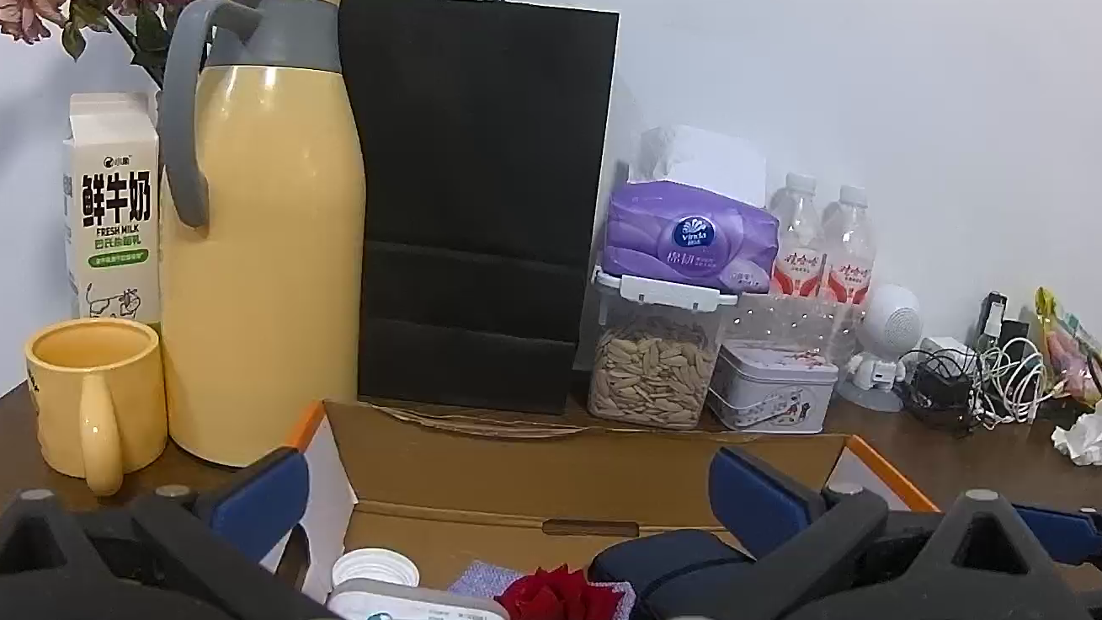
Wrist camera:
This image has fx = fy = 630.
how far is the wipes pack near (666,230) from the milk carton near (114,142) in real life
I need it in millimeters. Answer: roughly 427 mm
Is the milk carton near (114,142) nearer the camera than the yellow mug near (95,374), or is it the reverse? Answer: the yellow mug
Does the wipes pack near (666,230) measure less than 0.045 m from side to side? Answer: no
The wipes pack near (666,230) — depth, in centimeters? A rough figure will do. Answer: roughly 47 cm
